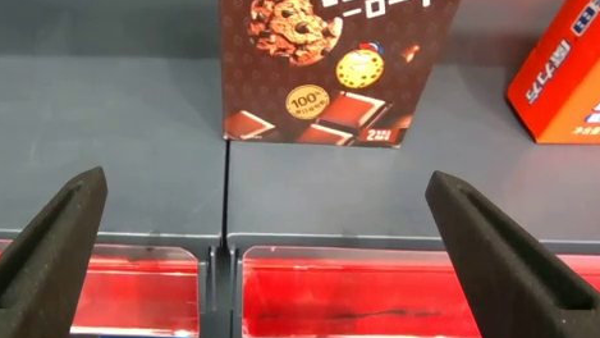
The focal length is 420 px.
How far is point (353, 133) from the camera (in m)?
0.214
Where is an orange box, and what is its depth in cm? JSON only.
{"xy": [587, 55], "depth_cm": 19.4}
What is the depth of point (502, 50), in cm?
27.9
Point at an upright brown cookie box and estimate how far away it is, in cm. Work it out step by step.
Pixel: (344, 49)
Opposite edges: (221, 56), (436, 56)
Apparent span = 436 - 221 = 215 px
Physical span: about 9.3 cm
Distance = focal length * physical span / apparent span = 420 * 9.3 / 215 = 18.2 cm
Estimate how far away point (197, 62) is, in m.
0.265
